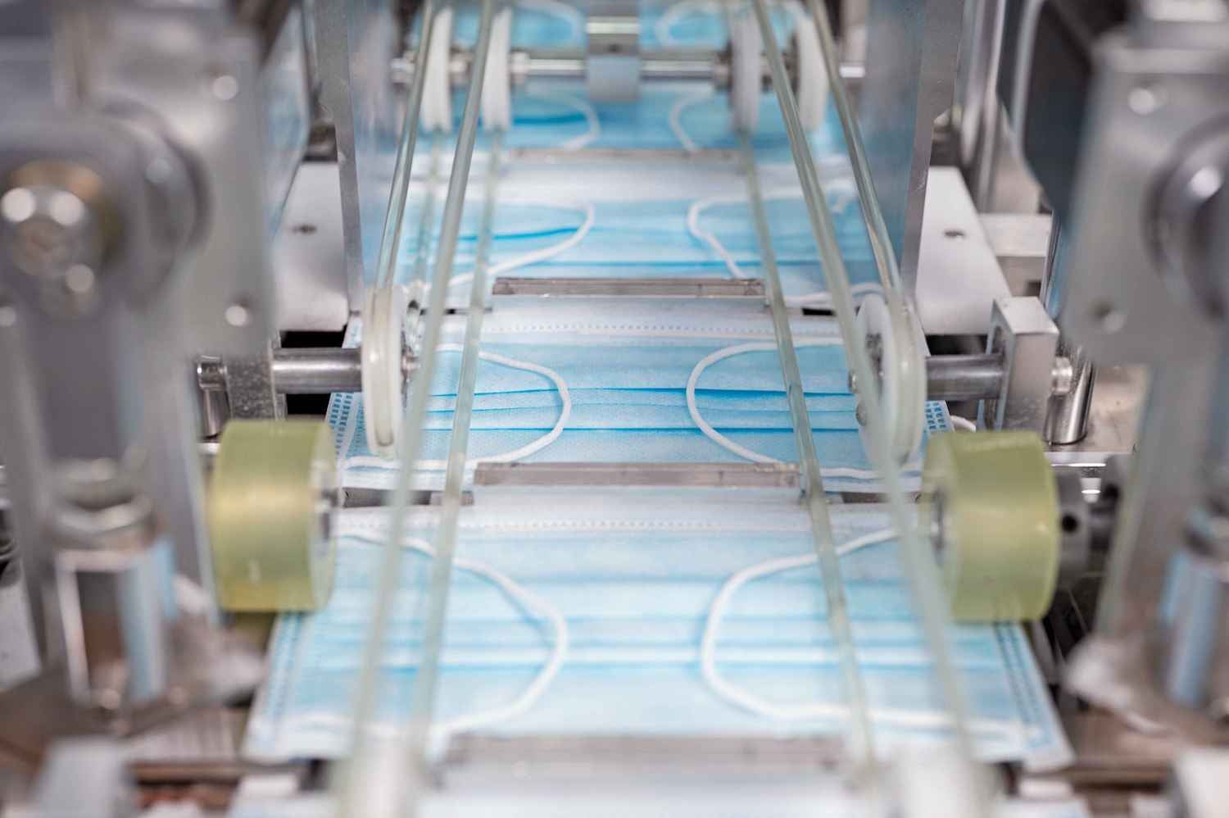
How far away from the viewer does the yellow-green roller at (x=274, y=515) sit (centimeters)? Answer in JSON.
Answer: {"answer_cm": 58.9}
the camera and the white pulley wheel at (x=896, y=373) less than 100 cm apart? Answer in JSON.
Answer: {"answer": true}
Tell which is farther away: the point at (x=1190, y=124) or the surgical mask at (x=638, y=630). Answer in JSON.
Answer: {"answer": "surgical mask at (x=638, y=630)"}
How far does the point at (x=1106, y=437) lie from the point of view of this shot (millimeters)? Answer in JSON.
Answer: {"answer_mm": 716}
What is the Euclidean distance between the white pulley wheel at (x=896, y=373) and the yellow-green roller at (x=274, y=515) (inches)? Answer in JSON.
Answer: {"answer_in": 6.6}
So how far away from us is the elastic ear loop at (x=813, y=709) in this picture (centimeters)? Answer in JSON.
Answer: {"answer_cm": 58.6}
